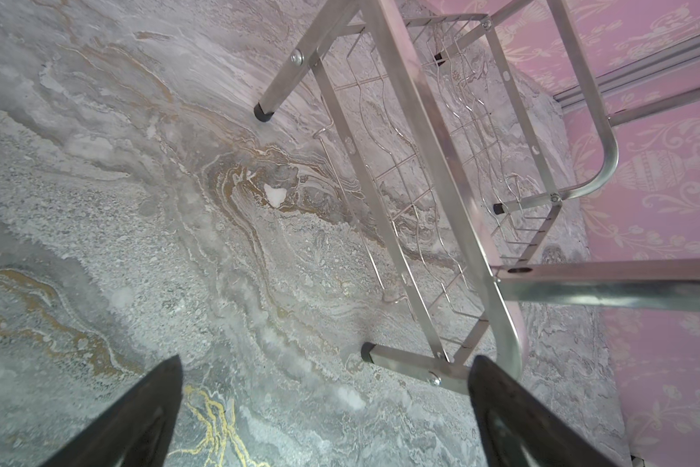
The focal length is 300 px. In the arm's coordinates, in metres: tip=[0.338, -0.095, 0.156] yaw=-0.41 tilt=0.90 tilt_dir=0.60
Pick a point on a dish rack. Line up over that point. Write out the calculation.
Dish rack: at (615, 286)
Spot straight below the gripper: (214, 325)
Error right in the picture ≈ 0.101 m
Error up in the picture ≈ 0.024 m
Picture right, in the arm's axes = (cos(yaw), sin(yaw)) = (cos(-0.41), sin(-0.41)) = (0.917, -0.399)
Picture up, in the arm's axes = (-sin(yaw), cos(yaw)) = (0.399, 0.917)
Move = error right · picture right + error up · picture up = 0.101 · (0.917, -0.399) + 0.024 · (0.399, 0.917) = (0.102, -0.018) m
New position = tip + move = (0.338, -0.095) + (0.102, -0.018) = (0.440, -0.113) m
Length of the move = √(0.102² + (-0.018)²) = 0.104 m
Already lined up (within 0.02 m)? 0.104 ≥ 0.02, so no
